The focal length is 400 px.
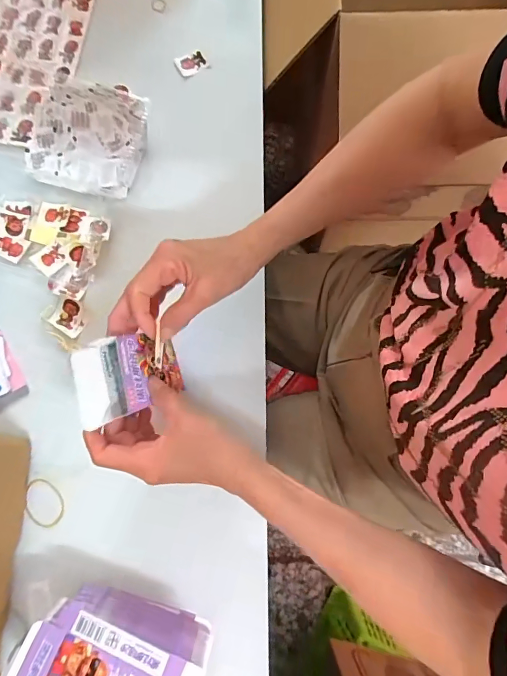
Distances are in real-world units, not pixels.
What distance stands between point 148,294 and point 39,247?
220mm

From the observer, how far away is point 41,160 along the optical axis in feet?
1.579

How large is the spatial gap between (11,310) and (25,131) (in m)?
0.228

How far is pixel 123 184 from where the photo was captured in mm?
471

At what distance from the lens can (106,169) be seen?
1.555 ft

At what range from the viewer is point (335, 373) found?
470mm

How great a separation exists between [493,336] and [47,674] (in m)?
0.437

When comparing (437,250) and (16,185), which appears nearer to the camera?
(437,250)

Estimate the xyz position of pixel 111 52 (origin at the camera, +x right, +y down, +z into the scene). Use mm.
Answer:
(-187, -377, 531)

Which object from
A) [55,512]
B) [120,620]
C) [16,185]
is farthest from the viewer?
[16,185]

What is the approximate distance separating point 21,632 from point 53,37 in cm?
69.0

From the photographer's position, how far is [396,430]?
35.1cm

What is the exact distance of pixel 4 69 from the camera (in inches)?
20.30

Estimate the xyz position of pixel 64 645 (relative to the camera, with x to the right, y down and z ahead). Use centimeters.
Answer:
(-15.9, 25.9, 33.9)

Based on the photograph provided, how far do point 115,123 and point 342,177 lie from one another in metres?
0.284

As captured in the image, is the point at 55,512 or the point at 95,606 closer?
the point at 95,606

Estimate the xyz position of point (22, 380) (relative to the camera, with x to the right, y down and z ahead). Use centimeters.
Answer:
(-25.1, 4.7, 43.7)

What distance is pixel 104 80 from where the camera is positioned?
0.525 metres

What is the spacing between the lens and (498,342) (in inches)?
10.49

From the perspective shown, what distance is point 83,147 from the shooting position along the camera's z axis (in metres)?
0.475

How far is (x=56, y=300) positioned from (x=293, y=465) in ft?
1.139

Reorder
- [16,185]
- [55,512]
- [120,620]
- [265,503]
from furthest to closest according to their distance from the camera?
[16,185] → [55,512] → [120,620] → [265,503]
